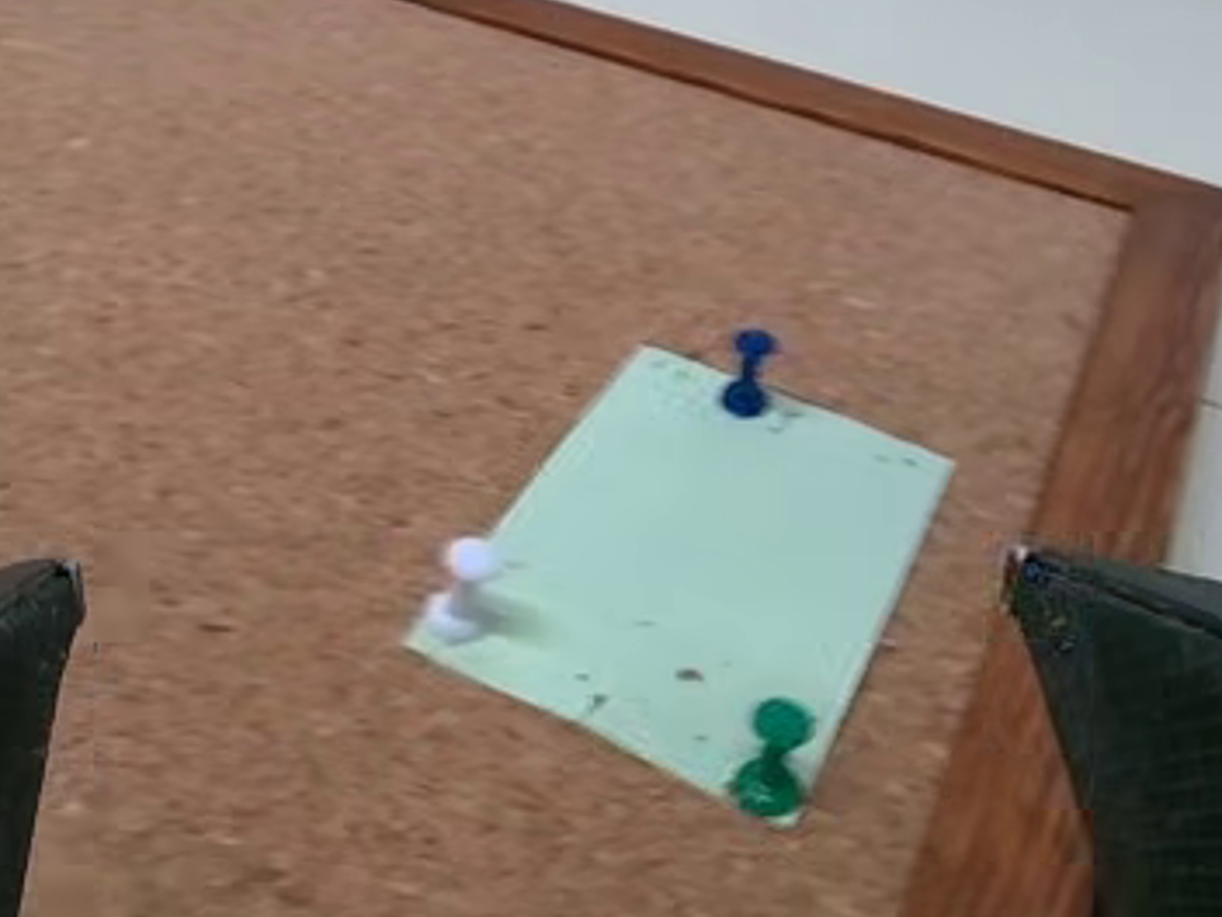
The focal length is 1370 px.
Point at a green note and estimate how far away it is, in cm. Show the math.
Position in the image: (692, 578)
Edge pixels: (529, 485), (871, 647)
Size in the image = √((871 − 529)² + (647 − 485)²) = 378 px
True size ≈ 5.0 cm
Distance from the camera = focal length × true size ÷ size in the image = 1370 × 5.0 ÷ 378 = 18.1 cm
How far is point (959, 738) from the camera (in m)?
0.161
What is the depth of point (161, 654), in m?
0.163
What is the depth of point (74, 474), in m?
0.186
